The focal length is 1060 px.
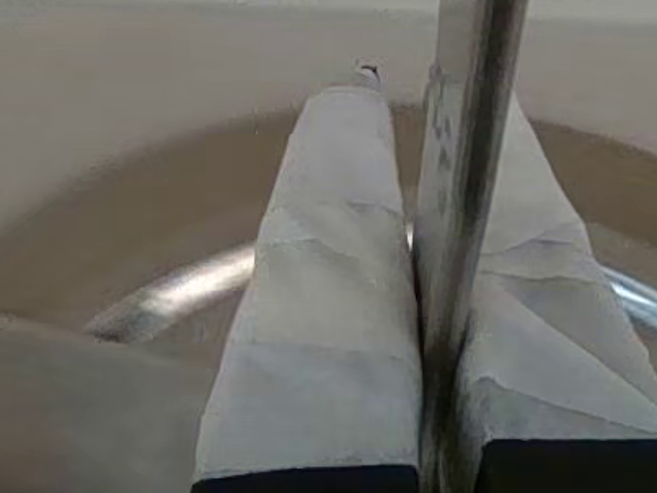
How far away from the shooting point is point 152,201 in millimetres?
302

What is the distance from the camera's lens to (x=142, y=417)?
0.26 meters

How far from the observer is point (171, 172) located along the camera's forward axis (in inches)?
12.12

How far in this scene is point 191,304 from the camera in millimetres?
286

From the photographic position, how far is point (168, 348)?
11.07 inches

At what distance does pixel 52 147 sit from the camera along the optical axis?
31.2 centimetres

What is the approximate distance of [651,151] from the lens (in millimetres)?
324

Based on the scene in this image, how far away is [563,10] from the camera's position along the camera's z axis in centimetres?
34.4

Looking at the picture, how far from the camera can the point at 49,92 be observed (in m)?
0.32
